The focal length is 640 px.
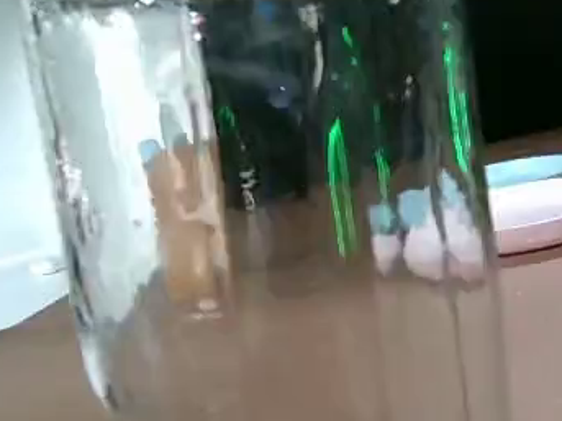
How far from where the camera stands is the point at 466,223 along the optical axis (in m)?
0.144

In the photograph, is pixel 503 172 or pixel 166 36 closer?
pixel 166 36

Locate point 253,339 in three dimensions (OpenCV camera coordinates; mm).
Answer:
(-5, 23, 113)

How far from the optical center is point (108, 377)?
115 mm

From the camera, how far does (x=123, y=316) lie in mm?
113

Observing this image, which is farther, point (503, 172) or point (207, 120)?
point (503, 172)

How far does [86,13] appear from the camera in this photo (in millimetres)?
108

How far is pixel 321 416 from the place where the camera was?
0.116m

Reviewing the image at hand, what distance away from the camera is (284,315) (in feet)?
0.375

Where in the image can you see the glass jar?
(290, 295)

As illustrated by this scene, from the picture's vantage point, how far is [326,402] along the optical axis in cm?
11.6

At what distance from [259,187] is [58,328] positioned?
0.529 m

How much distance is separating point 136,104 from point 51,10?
0.72 inches

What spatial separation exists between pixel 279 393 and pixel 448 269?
1.61 inches

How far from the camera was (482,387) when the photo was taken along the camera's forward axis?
0.668ft

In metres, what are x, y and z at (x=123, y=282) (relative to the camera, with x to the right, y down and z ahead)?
(-0.026, 0.013, 0.113)

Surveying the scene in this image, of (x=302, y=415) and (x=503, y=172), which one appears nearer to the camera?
(x=302, y=415)
